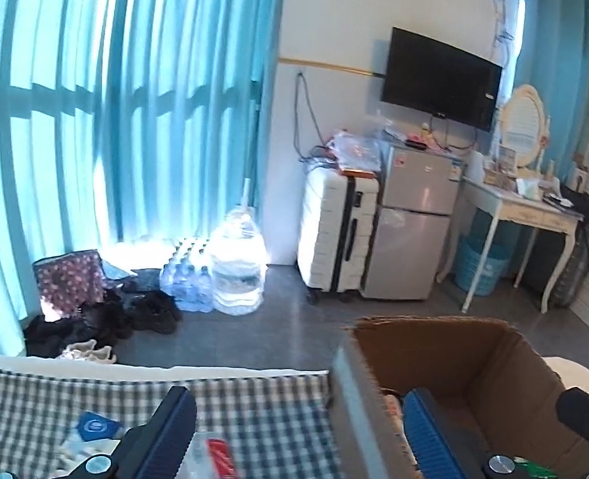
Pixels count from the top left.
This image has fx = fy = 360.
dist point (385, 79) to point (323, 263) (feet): 3.3
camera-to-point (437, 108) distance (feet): 5.8
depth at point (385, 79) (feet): 5.6
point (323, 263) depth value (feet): 5.6
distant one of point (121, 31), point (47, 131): point (121, 31)
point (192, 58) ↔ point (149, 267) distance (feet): 3.8
